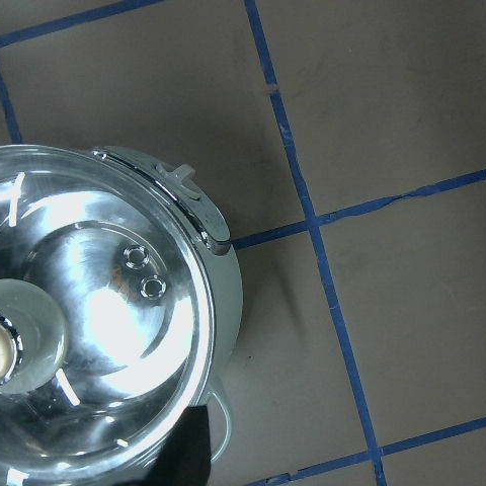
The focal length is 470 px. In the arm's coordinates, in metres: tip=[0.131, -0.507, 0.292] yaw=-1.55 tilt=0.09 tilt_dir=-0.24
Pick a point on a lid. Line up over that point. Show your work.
Lid: at (101, 309)
Going straight down, the gripper lands at: (320, 297)
Offset right in the picture ≈ -0.190 m
Offset up in the picture ≈ 0.000 m
Picture right, in the arm's axes = (cos(yaw), sin(yaw)) = (cos(-1.55), sin(-1.55)) = (0.021, -1.000)
Picture up, in the arm's axes = (-sin(yaw), cos(yaw)) = (1.000, 0.021)
Move = offset right × picture right + offset up × picture up = -0.190 × (0.021, -1.000) + 0.000 × (1.000, 0.021) = (-0.004, 0.190) m
Goal = tip + move = (0.131, -0.507) + (-0.004, 0.190) = (0.127, -0.317) m
Distance to move = √((-0.004)² + 0.190²) = 0.190 m
Lined up already (within 0.02 m)? 0.190 ≥ 0.02, so no
